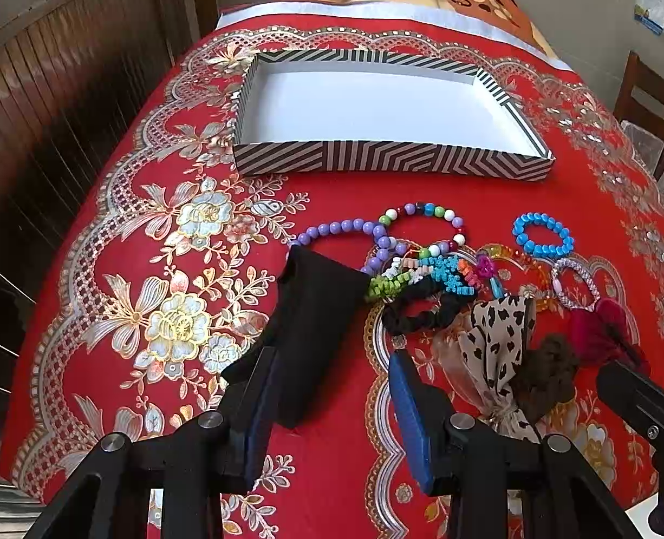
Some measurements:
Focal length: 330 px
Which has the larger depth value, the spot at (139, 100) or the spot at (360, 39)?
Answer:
The more distant is the spot at (139, 100).
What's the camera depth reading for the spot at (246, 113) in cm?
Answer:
32.0 cm.
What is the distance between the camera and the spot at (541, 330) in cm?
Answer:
Roughly 22.4 cm from the viewpoint.
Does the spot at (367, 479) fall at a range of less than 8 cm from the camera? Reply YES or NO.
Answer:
NO.
